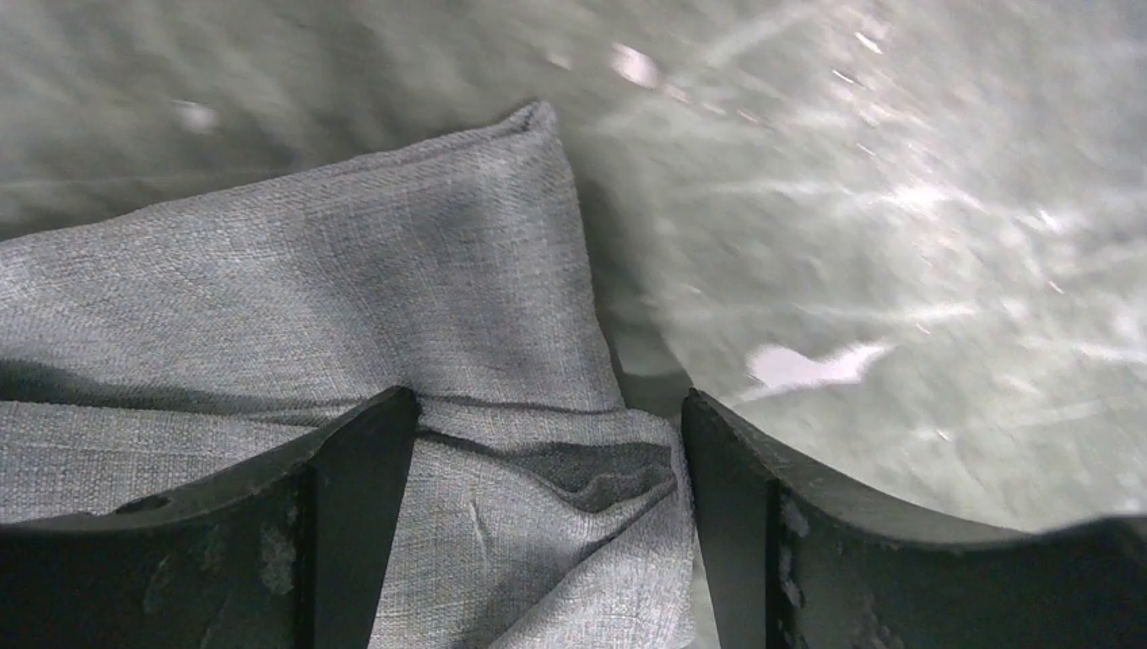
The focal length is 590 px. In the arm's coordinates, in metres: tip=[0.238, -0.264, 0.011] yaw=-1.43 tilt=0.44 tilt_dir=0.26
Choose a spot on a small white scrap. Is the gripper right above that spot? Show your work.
Small white scrap: at (635, 66)
Spot straight below the gripper: (548, 396)
Error right in the image ≈ 0.018 m
Error up in the image ≈ 0.077 m
Image right, in the arm's axes = (cos(yaw), sin(yaw)) = (cos(-1.43), sin(-1.43)) = (0.140, -0.990)
Image up, in the arm's axes = (-sin(yaw), cos(yaw)) = (0.990, 0.140)
Move = error right · image right + error up · image up = 0.018 · (0.140, -0.990) + 0.077 · (0.990, 0.140) = (0.079, -0.007) m
New position = tip + move = (0.238, -0.264) + (0.079, -0.007) = (0.317, -0.271) m
Distance to move = √(0.079² + (-0.007)²) = 0.079 m
Lined up (within 0.02 m)? 0.079 ≥ 0.02, so no
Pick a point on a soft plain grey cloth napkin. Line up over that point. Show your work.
Soft plain grey cloth napkin: at (213, 317)
Spot straight below the gripper: (548, 396)
Error right in the image ≈ -0.079 m
Error up in the image ≈ 0.023 m
Image right, in the arm's axes = (cos(yaw), sin(yaw)) = (cos(-1.43), sin(-1.43)) = (0.140, -0.990)
Image up, in the arm's axes = (-sin(yaw), cos(yaw)) = (0.990, 0.140)
Move = error right · image right + error up · image up = -0.079 · (0.140, -0.990) + 0.023 · (0.990, 0.140) = (0.012, 0.081) m
New position = tip + move = (0.238, -0.264) + (0.012, 0.081) = (0.250, -0.183) m
Distance to move = √(0.012² + 0.081²) = 0.082 m
Lined up already (within 0.02 m)? 0.082 ≥ 0.02, so no
